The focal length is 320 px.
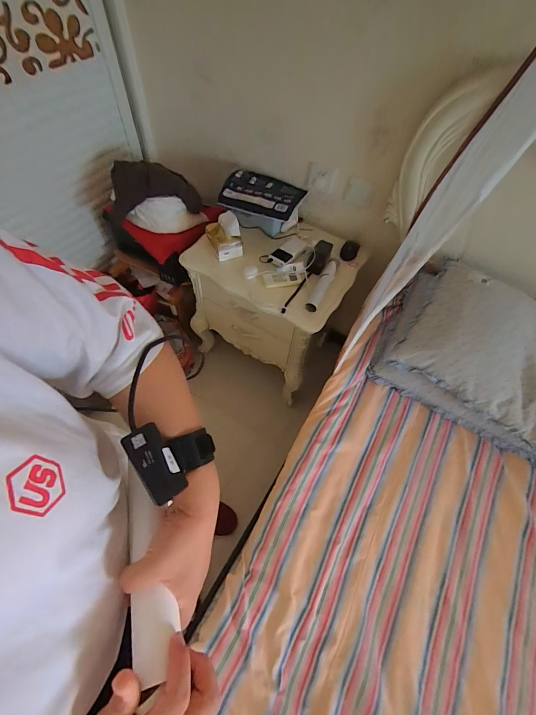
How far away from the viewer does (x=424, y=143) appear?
91.8 cm

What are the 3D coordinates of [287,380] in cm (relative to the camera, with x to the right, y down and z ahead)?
(8.6, 9.9, 141.0)

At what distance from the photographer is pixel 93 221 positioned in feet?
4.456

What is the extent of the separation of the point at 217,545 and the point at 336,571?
594 mm

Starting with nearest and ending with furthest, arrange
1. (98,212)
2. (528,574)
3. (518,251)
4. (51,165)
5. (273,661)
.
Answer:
(273,661), (528,574), (518,251), (51,165), (98,212)

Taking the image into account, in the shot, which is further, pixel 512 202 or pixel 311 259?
pixel 311 259

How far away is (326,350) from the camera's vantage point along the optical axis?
5.805ft

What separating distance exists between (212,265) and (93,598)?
100.5cm

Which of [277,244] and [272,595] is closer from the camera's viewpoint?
[272,595]

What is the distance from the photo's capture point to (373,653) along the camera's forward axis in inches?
26.43

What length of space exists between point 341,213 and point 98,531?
1242 mm

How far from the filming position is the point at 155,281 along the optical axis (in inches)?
55.17

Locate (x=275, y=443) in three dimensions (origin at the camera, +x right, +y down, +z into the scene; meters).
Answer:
(0.034, 0.414, 1.563)

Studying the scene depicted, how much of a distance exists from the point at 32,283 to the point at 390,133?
113.1 centimetres

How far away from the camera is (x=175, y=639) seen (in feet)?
0.912

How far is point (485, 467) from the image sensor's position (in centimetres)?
89.7

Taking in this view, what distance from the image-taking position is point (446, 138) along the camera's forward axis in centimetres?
87.4

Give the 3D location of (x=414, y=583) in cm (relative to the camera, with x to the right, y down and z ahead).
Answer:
(33.7, 51.9, 74.4)

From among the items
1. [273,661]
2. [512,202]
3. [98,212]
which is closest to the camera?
[273,661]

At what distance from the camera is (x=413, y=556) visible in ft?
2.553

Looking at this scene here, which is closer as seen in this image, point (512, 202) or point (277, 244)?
point (512, 202)

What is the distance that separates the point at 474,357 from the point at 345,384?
337 millimetres

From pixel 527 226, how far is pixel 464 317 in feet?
1.115
